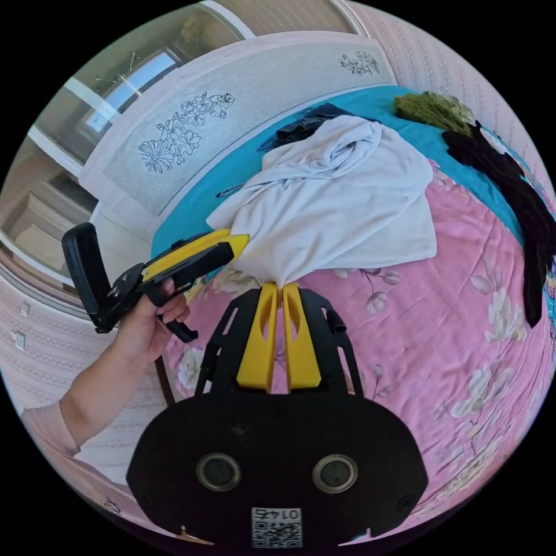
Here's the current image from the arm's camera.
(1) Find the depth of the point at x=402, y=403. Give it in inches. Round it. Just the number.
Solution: 6
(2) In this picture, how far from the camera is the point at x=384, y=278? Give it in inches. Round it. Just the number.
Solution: 9
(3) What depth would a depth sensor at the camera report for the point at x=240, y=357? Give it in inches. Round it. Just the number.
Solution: 3
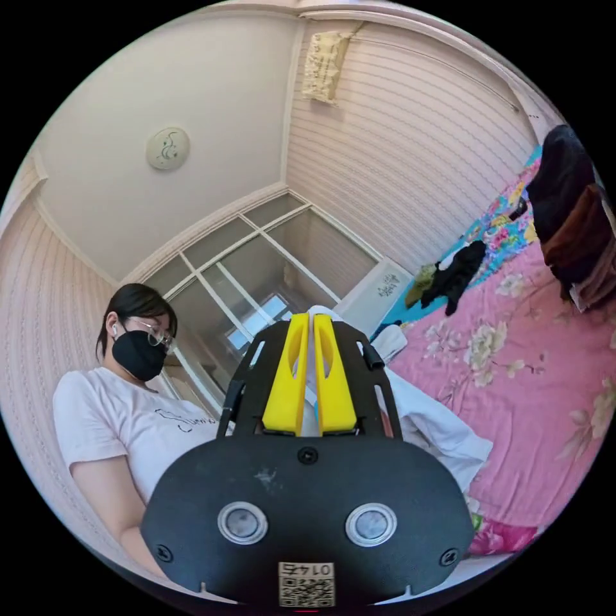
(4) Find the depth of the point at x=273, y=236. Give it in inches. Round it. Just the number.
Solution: 90
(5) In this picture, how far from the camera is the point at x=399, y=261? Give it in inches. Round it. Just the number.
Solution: 83
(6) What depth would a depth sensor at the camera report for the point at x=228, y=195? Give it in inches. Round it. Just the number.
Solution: 78
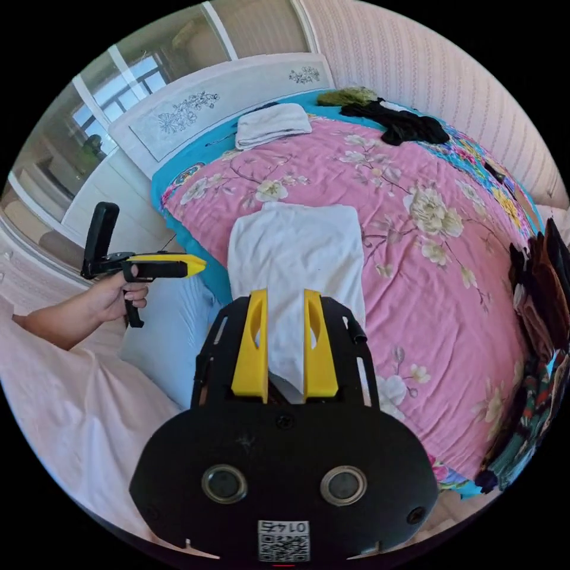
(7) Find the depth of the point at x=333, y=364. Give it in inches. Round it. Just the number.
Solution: 3
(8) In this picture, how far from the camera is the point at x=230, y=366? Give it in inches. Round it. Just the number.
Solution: 3
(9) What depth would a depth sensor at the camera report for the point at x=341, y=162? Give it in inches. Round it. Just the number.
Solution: 15
